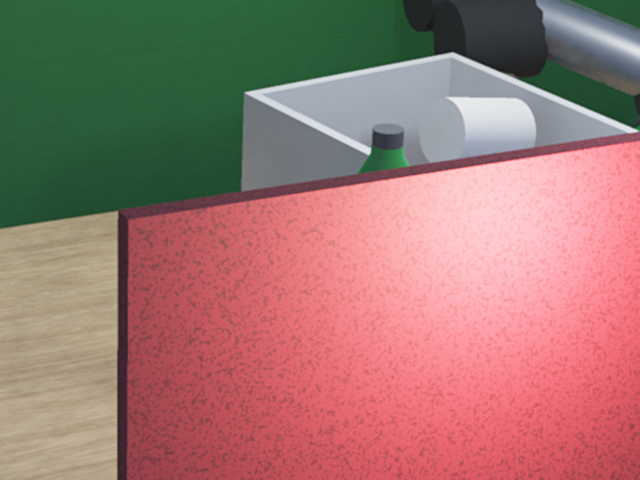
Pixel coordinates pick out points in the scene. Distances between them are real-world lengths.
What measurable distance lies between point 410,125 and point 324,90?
144 mm

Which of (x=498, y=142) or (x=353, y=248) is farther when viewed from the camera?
(x=498, y=142)

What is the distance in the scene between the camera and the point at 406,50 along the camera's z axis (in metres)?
2.879

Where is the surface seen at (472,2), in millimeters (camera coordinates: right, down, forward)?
(188, -293, 2667)

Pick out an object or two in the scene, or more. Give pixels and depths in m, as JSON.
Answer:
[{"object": "mug", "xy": [475, 127], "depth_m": 2.343}]

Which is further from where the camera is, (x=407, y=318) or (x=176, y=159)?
(x=176, y=159)

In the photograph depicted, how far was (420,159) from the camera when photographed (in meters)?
2.579

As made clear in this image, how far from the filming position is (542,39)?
2.669m

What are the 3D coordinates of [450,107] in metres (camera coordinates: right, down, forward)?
(0.142, -0.144, 2.351)

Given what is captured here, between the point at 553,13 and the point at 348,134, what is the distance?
345 mm

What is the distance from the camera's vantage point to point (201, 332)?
5.318 ft

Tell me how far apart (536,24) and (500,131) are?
0.343 meters

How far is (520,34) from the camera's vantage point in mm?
2658

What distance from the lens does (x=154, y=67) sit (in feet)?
8.892

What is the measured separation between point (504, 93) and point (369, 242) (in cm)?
85.9

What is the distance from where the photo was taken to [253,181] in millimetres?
2424

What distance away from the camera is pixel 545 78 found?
300.5 cm

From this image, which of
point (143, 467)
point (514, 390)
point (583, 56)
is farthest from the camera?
point (583, 56)
